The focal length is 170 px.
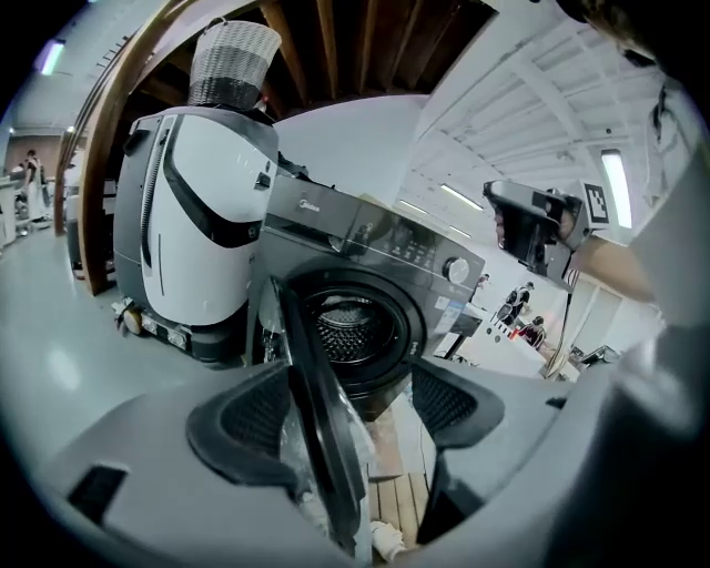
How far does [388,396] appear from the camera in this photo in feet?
1.90

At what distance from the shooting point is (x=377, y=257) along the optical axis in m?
0.38

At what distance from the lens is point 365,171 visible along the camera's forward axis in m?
1.59

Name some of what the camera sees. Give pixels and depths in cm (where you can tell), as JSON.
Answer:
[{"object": "wicker basket", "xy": [231, 61]}, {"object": "dark front-loading washing machine", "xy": [372, 239], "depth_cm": 36.3}, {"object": "steel drum", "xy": [350, 327]}]

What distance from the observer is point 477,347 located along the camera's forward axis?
2131 millimetres

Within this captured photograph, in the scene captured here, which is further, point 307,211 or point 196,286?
point 196,286

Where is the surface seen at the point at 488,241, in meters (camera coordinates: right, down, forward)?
(5.289, -1.589, 5.412)

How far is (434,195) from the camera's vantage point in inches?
171.28

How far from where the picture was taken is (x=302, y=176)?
1.376 feet

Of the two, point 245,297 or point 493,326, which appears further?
point 493,326

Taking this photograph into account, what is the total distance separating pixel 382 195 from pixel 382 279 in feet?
5.40

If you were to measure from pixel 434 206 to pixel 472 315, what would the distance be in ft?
17.29

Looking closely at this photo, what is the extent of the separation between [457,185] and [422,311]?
4.41m

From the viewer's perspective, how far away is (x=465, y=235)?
6159mm

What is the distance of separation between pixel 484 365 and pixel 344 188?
3.05m

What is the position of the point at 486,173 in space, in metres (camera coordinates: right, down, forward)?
(2.446, -1.994, 2.271)

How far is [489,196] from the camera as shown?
0.17 m

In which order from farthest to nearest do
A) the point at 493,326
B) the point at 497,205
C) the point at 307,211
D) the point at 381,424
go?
1. the point at 493,326
2. the point at 381,424
3. the point at 307,211
4. the point at 497,205
